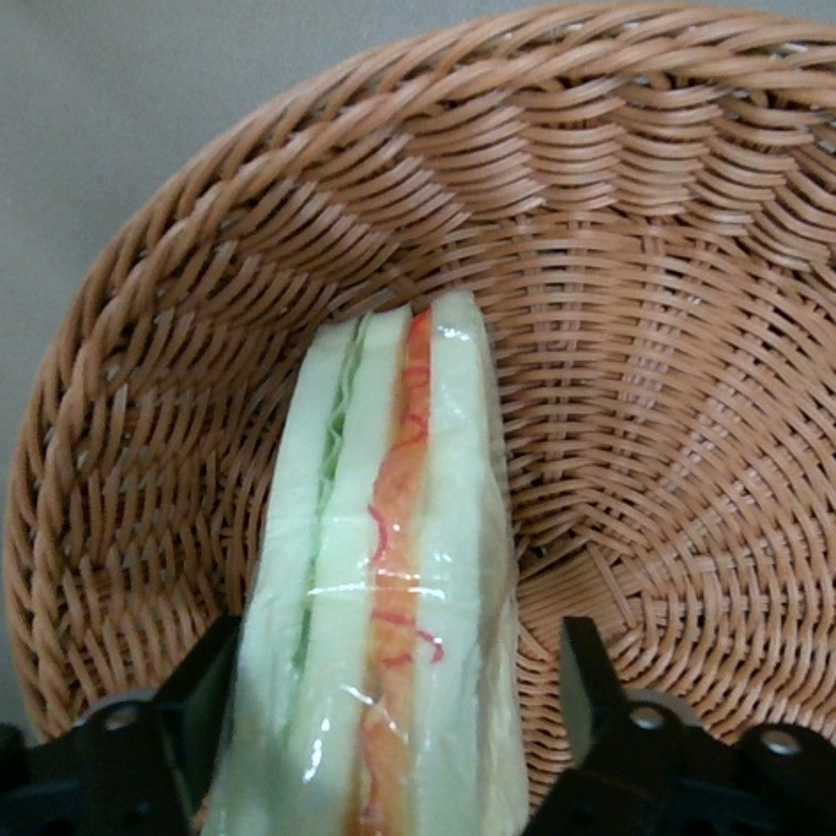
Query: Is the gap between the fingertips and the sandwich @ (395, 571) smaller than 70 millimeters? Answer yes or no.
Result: yes
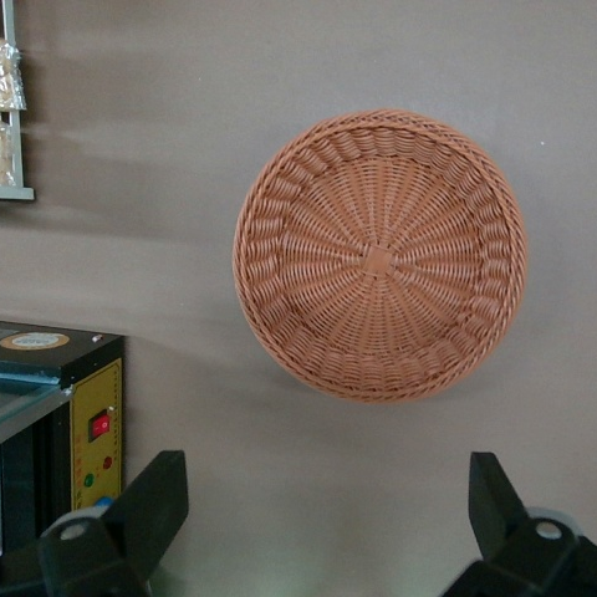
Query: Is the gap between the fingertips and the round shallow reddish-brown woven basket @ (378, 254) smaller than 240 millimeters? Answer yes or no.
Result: no
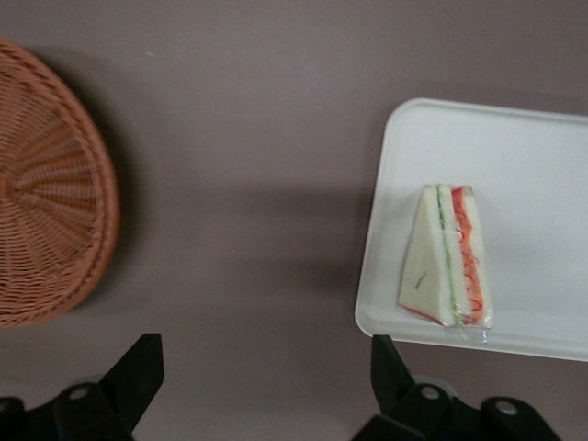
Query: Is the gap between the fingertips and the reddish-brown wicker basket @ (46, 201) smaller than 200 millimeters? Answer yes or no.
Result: no
